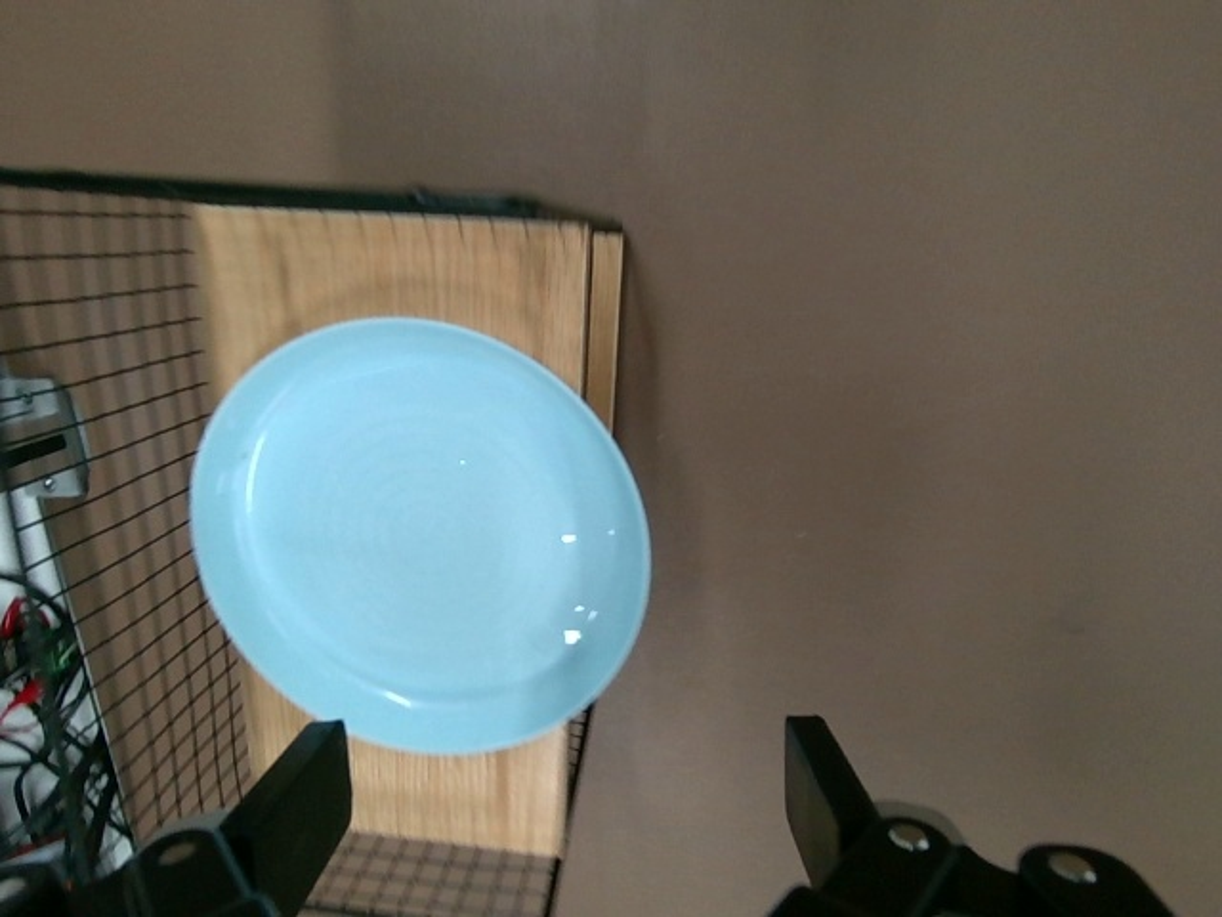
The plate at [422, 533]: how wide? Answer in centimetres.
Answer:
Roughly 18 cm.
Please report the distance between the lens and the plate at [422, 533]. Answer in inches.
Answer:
The plate at [422, 533] sits about 11 in away.
